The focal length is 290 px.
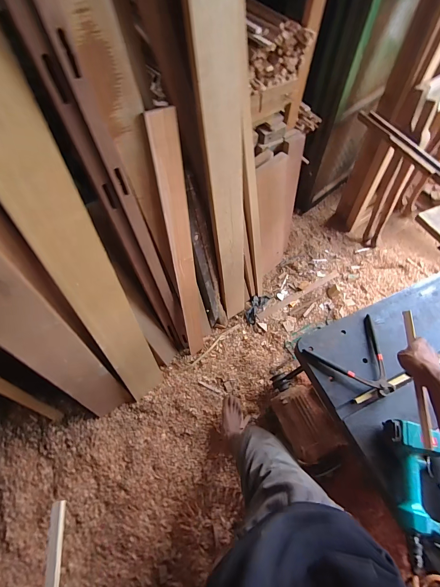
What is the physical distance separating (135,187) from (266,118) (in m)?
0.683

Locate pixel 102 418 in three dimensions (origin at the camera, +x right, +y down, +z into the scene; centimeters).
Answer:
(-50.1, 53.4, 126.2)

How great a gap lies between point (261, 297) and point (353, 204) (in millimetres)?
989

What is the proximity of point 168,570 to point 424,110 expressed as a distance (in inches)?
84.36

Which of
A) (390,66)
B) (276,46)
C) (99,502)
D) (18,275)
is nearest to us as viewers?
(18,275)

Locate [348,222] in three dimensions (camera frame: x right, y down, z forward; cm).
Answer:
(90.8, -50.3, 209.1)

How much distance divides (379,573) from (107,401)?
1104 millimetres

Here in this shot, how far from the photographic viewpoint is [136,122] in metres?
0.667

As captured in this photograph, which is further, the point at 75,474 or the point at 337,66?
the point at 337,66

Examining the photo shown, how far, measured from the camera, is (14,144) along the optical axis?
1.872ft

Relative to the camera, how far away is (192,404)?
1.337 meters

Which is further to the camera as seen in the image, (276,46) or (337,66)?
(337,66)

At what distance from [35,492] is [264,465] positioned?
105.7 centimetres

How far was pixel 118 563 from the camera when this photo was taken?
1.067 m

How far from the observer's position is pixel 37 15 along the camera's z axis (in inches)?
18.23

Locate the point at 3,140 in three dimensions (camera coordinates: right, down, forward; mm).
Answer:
(-409, -289, 557)

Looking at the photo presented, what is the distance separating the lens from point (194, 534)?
1.109m

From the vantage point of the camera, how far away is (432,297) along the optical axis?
0.867 meters

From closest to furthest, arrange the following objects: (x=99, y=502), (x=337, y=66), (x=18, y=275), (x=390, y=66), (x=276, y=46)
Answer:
(x=18, y=275) < (x=276, y=46) < (x=99, y=502) < (x=337, y=66) < (x=390, y=66)

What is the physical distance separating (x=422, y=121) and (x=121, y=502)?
81.87 inches

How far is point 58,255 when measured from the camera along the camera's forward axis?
0.739 meters

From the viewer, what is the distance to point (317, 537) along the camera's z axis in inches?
16.69

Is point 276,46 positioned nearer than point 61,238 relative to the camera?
No
